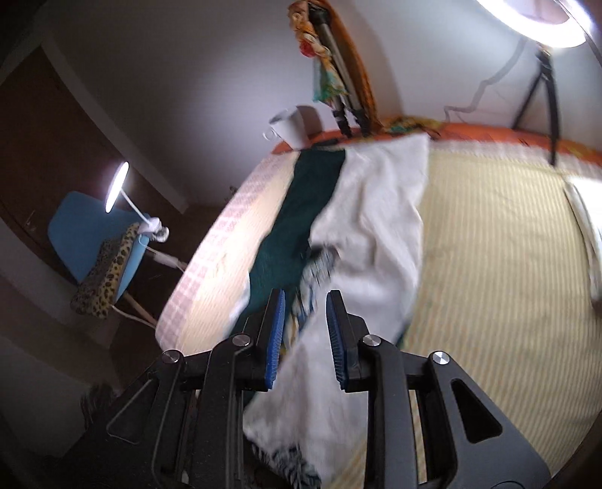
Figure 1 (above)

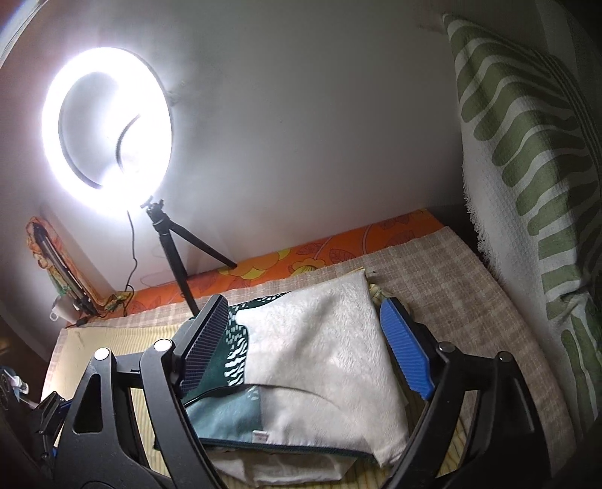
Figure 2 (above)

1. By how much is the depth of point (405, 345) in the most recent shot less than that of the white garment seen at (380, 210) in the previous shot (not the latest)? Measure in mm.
231 millimeters.
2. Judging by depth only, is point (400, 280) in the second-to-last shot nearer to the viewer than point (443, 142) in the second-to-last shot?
Yes.
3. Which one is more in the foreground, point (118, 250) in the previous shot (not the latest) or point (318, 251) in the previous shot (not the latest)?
Point (318, 251) in the previous shot (not the latest).
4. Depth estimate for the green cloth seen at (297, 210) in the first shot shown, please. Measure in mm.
Roughly 392 millimeters.
